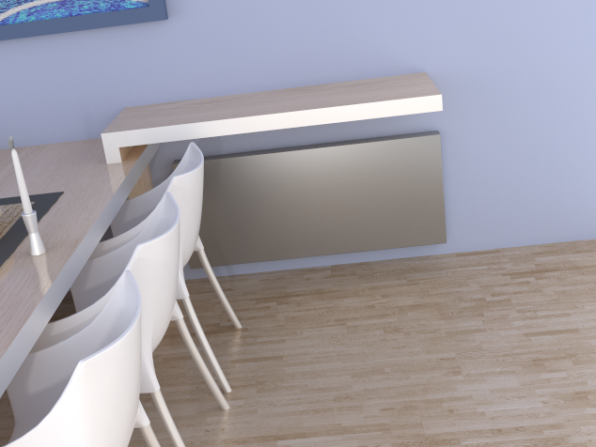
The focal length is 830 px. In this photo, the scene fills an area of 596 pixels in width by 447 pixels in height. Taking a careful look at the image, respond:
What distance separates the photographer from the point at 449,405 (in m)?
2.69

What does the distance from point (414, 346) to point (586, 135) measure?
1.29 m

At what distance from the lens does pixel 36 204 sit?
2810 millimetres

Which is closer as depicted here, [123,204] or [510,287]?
[123,204]

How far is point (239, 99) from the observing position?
11.4 feet

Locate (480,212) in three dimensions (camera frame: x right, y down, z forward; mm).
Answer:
(817, -48, 3758)

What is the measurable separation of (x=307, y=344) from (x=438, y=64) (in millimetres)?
1307

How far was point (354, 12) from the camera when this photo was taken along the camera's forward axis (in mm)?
3456

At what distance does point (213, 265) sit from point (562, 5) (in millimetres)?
1848

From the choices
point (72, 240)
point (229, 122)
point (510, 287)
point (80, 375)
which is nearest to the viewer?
point (80, 375)

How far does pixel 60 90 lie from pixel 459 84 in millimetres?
1710

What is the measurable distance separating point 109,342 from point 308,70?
72.7 inches

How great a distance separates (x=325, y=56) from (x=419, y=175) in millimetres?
648

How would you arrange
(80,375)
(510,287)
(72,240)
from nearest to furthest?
(80,375)
(72,240)
(510,287)

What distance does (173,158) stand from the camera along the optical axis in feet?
12.1

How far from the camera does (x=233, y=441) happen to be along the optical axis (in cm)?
263

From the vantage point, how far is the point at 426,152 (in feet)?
11.7

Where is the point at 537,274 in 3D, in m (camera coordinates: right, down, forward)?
(1.00, 0.21, 3.52)

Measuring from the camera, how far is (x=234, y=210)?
3680mm

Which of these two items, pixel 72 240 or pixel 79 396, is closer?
pixel 79 396

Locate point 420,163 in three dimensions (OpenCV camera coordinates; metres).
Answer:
(0.53, -0.26, 3.60)

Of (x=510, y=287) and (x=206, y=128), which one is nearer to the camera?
(x=206, y=128)

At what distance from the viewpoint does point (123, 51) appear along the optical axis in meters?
3.52
